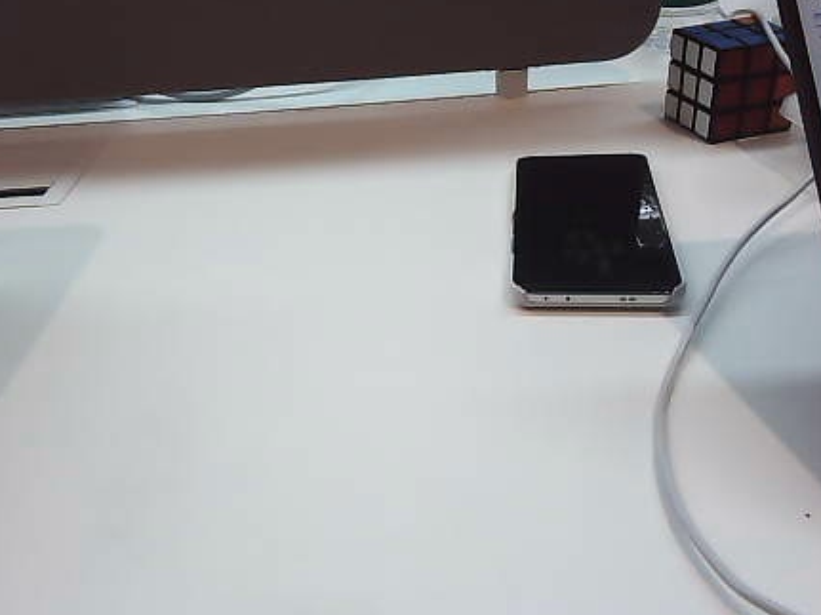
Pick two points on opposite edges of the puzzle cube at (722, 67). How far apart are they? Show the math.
True span ~ 7.4 cm
Endpoints: (715, 22), (734, 140)
Span in pixels = sqrt((734 - 715)**2 + (140 - 22)**2) = 120 px
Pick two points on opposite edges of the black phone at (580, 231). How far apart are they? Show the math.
True span ~ 7.8 cm
Endpoints: (511, 231), (669, 231)
Span in pixels = 669 - 511 = 158 px
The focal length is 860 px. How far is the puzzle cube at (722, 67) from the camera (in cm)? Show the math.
Distance from the camera = focal length * true span / span in pixels = 860 * 7.4 / 120 = 53.0 cm
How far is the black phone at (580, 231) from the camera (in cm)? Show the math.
Distance from the camera = focal length * true span / span in pixels = 860 * 7.8 / 158 = 42.5 cm
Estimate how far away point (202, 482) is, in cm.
32.4
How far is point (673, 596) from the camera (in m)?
0.264
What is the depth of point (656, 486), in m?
0.303
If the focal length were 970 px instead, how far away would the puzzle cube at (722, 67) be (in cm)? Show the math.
Distance from the camera = focal length * true span / span in pixels = 970 * 7.4 / 120 = 59.8 cm
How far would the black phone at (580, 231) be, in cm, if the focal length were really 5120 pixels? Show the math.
Distance from the camera = focal length * true span / span in pixels = 5120 * 7.8 / 158 = 252.8 cm
